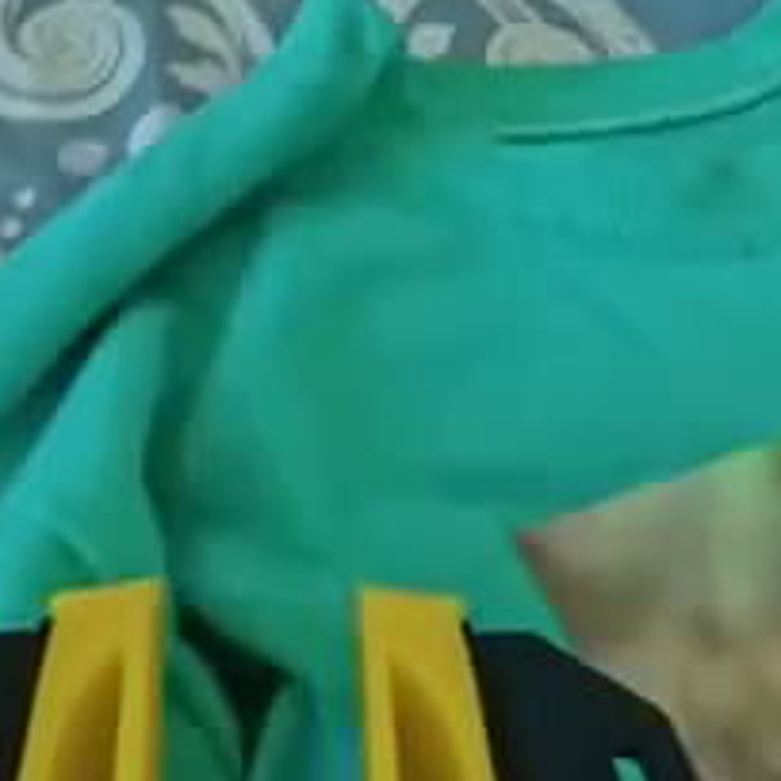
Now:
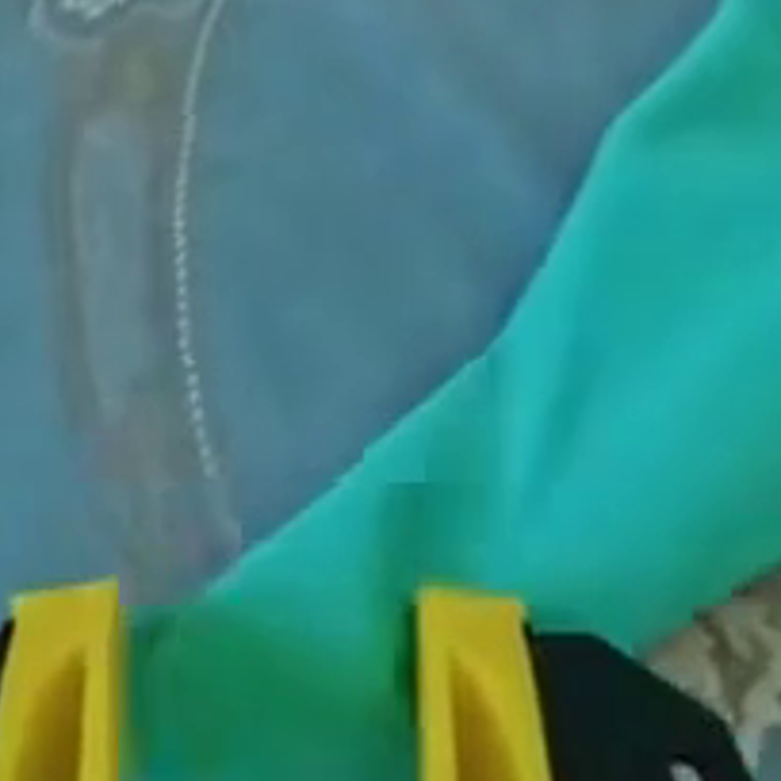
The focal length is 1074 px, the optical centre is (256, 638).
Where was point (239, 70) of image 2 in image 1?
out of view
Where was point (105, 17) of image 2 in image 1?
out of view
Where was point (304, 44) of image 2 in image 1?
out of view
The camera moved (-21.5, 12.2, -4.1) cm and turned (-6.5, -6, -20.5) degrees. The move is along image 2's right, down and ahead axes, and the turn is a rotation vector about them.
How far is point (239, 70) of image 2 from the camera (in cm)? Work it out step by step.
In image 1: out of view, so can't triangulate
Depth: about 28.1 cm
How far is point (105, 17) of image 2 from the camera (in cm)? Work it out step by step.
In image 1: out of view, so can't triangulate
Depth: about 28.3 cm
